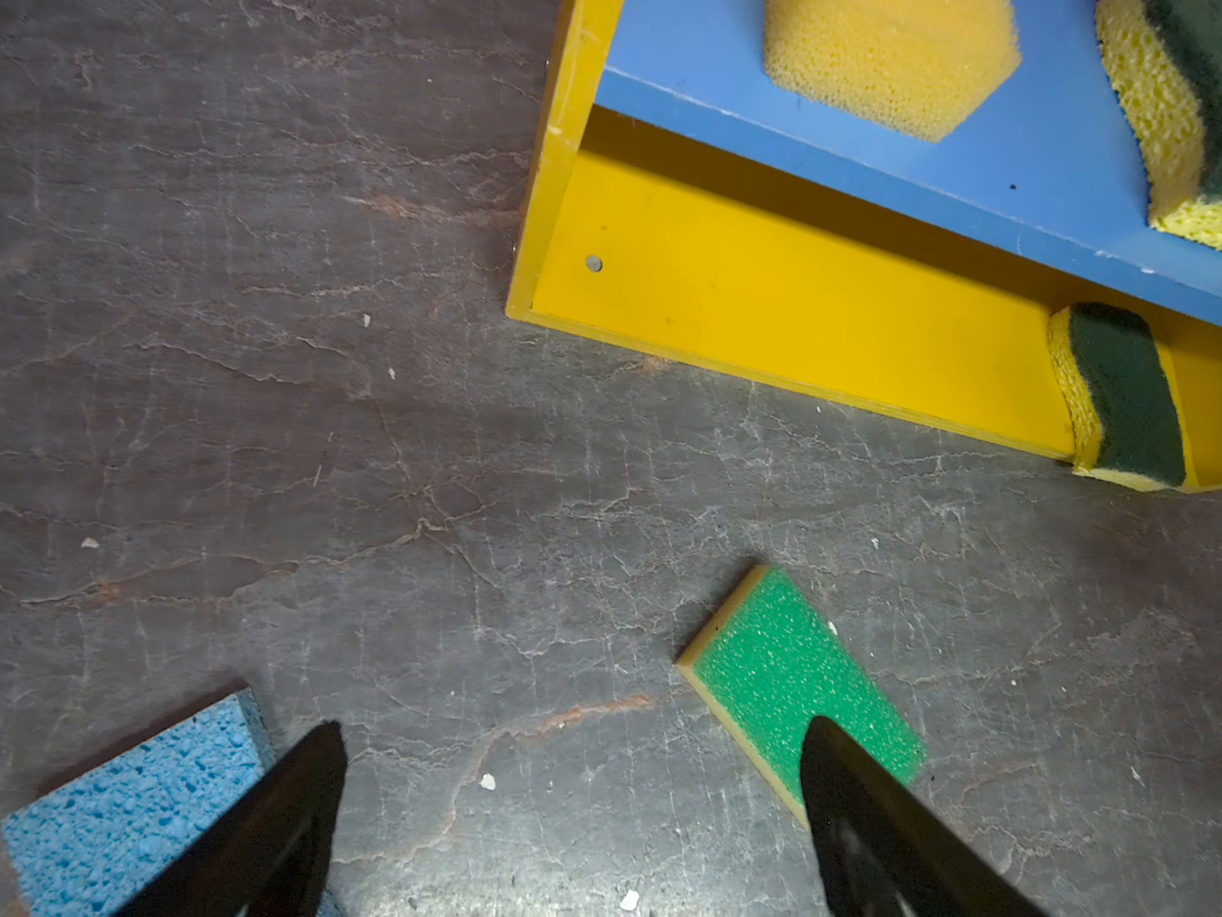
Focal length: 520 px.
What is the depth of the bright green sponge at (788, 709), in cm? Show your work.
Actual span: about 7.1 cm
Endpoints: (742, 748), (851, 658)
Span in pixels = sqrt((851 - 742)^2 + (748 - 658)^2) = 141 px
Depth = focal length * actual span / span in pixels = 520 * 7.1 / 141 = 26.2 cm
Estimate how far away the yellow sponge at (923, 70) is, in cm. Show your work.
Actual span: about 7.0 cm
Endpoints: (766, 70), (1013, 70)
Span in pixels = 1013 - 766 = 247 px
Depth = focal length * actual span / span in pixels = 520 * 7.0 / 247 = 14.7 cm
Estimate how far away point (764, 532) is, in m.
0.287
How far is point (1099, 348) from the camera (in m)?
0.338
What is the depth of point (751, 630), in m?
0.249
